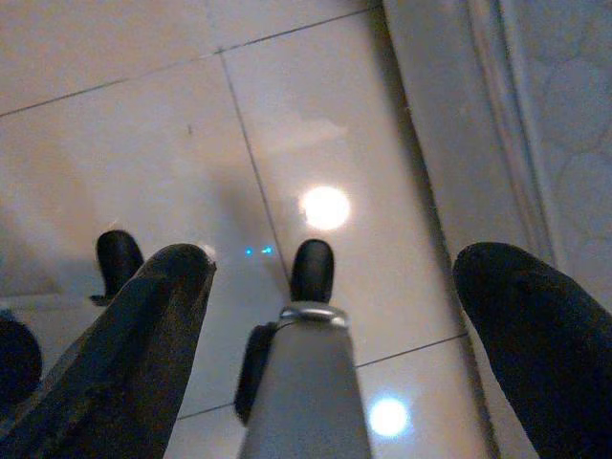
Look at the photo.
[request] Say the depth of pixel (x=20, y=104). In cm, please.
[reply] 60.6
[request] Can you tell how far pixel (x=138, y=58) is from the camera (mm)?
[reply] 599
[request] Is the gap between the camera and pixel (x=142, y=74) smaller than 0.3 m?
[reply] no
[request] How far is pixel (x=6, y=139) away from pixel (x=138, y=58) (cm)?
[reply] 24.8
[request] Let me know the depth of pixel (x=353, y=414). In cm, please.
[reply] 20.3
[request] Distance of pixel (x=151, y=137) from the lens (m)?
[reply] 0.615
